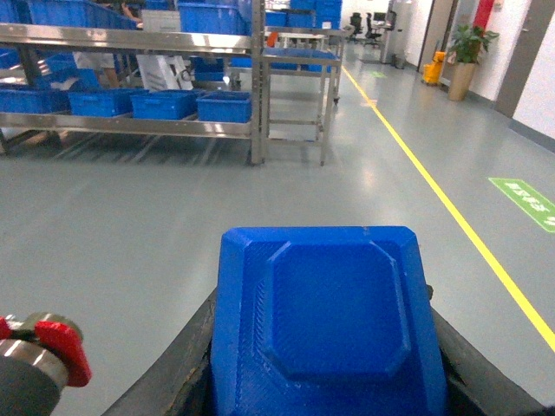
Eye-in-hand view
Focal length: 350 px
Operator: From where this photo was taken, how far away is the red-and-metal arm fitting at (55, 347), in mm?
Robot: 357
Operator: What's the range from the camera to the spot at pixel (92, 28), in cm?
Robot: 213.3
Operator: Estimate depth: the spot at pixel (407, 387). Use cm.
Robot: 6.4
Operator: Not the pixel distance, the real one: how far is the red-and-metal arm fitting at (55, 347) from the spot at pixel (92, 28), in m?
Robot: 2.393
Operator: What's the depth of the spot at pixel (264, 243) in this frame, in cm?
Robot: 6.9
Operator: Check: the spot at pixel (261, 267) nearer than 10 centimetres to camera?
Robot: yes
